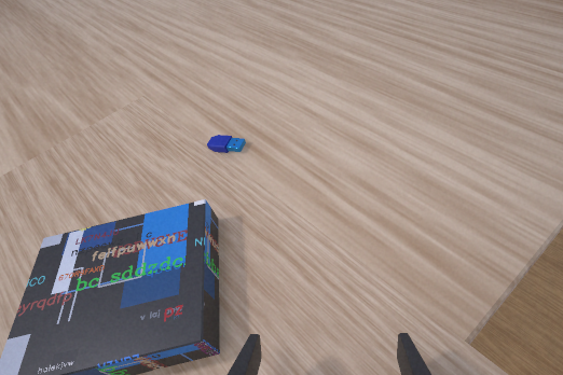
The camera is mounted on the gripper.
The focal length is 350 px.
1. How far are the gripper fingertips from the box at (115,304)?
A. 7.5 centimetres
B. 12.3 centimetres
B
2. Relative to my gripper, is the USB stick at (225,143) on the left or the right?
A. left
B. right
A
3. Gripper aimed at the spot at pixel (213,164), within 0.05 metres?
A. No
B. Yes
A
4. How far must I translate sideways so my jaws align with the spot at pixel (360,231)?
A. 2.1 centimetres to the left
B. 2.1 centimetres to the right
B
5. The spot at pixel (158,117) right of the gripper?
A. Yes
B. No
B
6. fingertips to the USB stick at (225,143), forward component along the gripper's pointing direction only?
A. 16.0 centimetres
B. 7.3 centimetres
A
